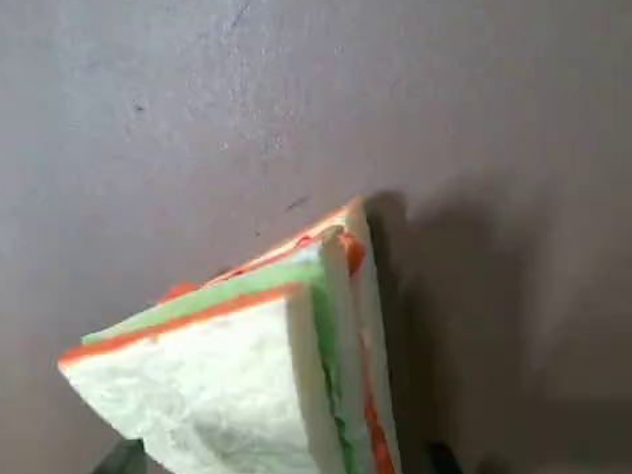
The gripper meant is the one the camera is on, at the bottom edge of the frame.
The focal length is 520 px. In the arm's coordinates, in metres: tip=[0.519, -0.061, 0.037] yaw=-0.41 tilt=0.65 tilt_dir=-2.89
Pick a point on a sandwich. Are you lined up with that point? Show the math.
Sandwich: at (229, 409)
Going straight down, the gripper lands at: (286, 451)
Offset right in the image ≈ -0.009 m
Offset up in the image ≈ 0.024 m
Image right, in the arm's axes = (cos(yaw), sin(yaw)) = (cos(-0.41), sin(-0.41)) = (0.917, -0.399)
Image up, in the arm's axes = (-sin(yaw), cos(yaw)) = (0.399, 0.917)
Move = offset right × image right + offset up × image up = -0.009 × (0.917, -0.399) + 0.024 × (0.399, 0.917) = (0.001, 0.026) m
Target = tip + move = (0.519, -0.061) + (0.001, 0.026) = (0.520, -0.035) m
Distance to move = √(0.001² + 0.026²) = 0.026 m
Lined up (within 0.02 m)? 0.026 ≥ 0.02, so no
